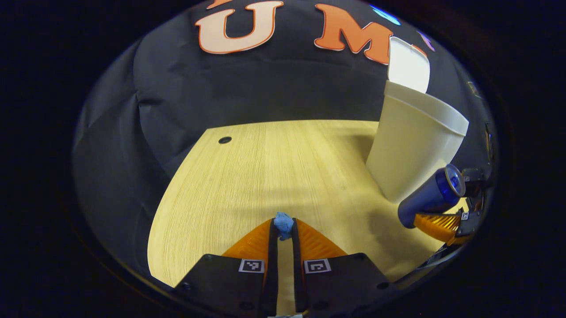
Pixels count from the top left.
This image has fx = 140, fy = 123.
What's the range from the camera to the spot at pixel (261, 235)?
About 10.0 cm
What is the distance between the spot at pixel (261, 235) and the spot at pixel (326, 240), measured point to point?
About 5.2 cm
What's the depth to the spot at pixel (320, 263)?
About 5.7 cm
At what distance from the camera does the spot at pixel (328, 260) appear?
About 5.7 cm
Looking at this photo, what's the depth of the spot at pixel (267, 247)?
About 8.1 cm
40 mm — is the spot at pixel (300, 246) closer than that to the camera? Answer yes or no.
No
